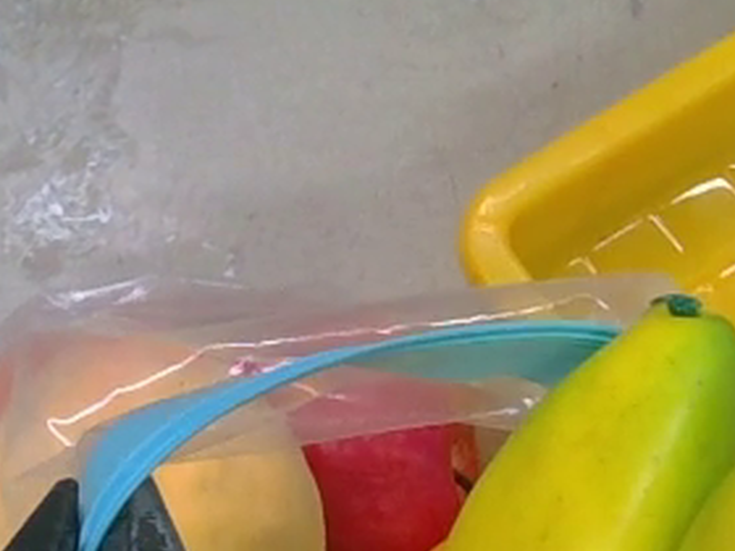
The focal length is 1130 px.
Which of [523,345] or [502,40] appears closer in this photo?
[523,345]

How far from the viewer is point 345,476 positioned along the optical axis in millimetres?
253

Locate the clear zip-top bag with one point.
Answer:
(48, 352)

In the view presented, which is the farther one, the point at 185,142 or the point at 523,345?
the point at 185,142

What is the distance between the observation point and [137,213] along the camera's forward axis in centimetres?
36.1

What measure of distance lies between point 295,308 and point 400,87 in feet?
0.27

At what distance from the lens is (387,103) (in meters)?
0.38

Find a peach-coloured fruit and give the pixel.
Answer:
(229, 518)

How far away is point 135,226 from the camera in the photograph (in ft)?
1.18

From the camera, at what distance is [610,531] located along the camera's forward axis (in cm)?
14.1

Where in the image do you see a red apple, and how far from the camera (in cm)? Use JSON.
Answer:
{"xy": [389, 497], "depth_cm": 25.2}

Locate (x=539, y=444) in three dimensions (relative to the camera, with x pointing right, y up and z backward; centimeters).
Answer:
(2.1, -2.2, -15.0)

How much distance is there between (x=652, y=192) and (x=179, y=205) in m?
0.14

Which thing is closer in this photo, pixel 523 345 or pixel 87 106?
pixel 523 345

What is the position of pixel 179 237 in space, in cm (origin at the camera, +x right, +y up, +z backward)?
(-6.1, 1.2, -36.0)

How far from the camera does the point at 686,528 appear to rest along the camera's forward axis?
0.14 meters

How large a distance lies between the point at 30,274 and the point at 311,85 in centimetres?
11.1

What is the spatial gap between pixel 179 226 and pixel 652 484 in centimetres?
24.0

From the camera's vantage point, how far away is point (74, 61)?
1.226ft

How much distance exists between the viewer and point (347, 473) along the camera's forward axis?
0.829 ft
